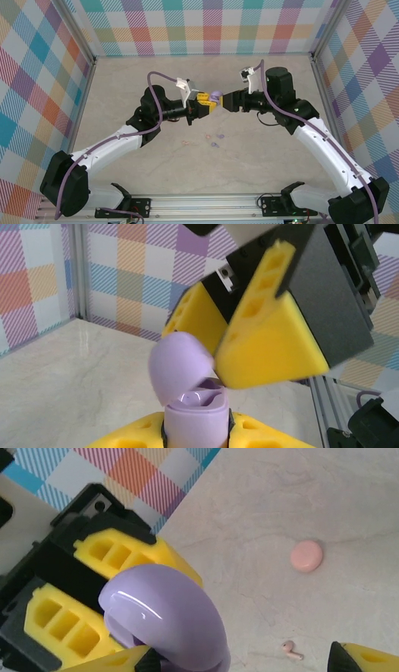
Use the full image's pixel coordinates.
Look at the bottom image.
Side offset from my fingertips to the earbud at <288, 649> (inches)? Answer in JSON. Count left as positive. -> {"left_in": -2.5}
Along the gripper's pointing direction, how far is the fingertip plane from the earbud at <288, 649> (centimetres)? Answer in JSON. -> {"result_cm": 22.7}
